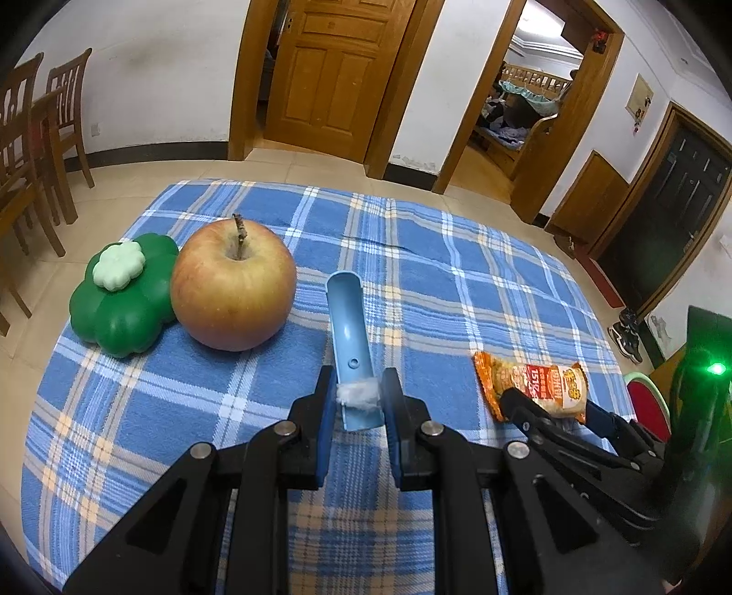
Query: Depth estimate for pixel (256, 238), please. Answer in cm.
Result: 13.2
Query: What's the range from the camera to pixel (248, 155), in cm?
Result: 153.5
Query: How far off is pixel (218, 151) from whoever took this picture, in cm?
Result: 136.6
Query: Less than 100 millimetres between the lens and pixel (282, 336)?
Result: No
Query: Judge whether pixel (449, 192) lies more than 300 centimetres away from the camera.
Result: No
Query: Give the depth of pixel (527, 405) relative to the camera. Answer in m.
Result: 0.137
